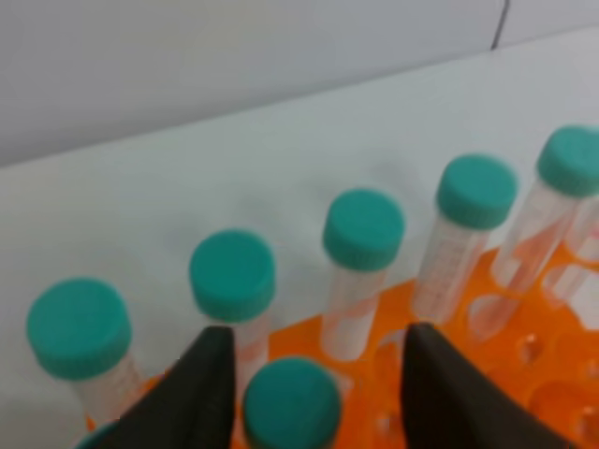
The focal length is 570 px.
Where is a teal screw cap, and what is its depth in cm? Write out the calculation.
Pixel: (231, 267)
Endpoints: (190, 276), (274, 276)
Apparent span = 274 - 190 = 84 px
Actual span ≈ 2.5 cm
Depth = focal length · actual span / apparent span = 570 · 2.5 / 84 = 17.0 cm
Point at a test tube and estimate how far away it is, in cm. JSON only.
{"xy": [477, 186], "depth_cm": 19.3}
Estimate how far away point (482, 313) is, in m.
0.285
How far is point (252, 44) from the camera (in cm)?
38.6
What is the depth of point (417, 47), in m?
0.453
